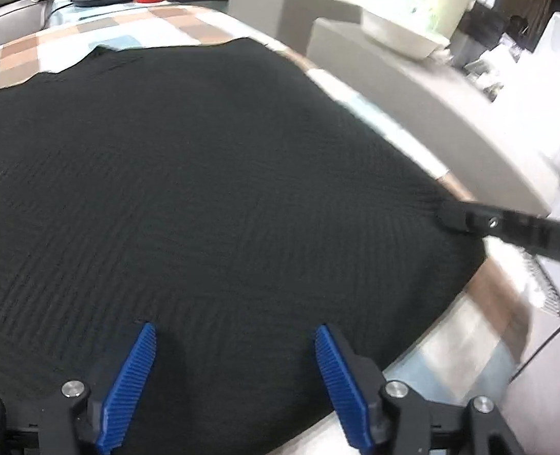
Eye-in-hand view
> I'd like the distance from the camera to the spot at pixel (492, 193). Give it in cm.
About 29.1 cm
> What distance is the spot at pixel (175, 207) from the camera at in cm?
About 17.7 cm
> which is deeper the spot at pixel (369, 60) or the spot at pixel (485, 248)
The spot at pixel (369, 60)
